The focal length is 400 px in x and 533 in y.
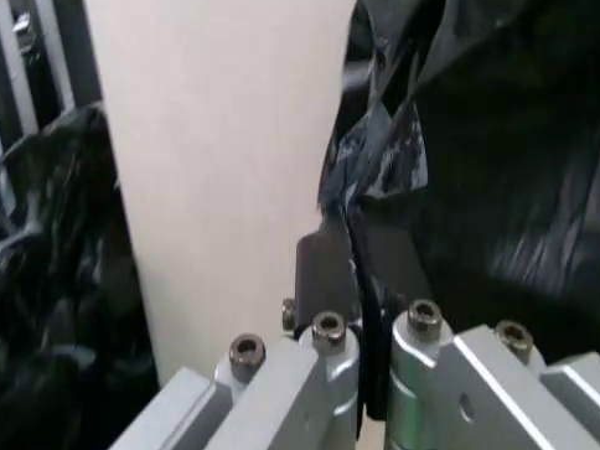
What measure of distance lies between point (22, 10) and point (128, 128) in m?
0.706

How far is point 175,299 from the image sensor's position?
0.684 meters

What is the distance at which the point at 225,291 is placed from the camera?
0.617 meters

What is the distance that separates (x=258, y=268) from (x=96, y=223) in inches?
14.33

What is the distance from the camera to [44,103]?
1.110m

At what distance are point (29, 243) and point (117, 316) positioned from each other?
15.9 cm

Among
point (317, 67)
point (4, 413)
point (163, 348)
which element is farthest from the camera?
point (163, 348)

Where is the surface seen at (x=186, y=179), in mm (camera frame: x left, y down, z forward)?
(169, -52, 602)

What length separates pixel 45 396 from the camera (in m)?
0.601

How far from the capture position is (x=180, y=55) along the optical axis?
551 mm

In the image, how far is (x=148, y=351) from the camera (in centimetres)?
75.5

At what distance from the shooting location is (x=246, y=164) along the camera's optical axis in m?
0.536

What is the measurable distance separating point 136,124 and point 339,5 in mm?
368

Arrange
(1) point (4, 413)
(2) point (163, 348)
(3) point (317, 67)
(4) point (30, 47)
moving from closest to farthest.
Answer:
1. (3) point (317, 67)
2. (1) point (4, 413)
3. (2) point (163, 348)
4. (4) point (30, 47)

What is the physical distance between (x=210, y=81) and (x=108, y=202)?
14.17 inches

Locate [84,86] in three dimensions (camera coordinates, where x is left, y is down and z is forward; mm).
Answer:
(645, -312, 1203)

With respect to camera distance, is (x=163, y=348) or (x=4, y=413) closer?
(x=4, y=413)

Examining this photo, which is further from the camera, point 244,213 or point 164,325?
point 164,325

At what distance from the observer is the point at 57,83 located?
114.3 centimetres

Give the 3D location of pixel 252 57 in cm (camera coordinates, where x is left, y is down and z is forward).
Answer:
(5.9, -15.4, 49.2)

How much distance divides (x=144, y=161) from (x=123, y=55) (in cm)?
12.4

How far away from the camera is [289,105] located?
48.2cm

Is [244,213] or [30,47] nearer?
[244,213]
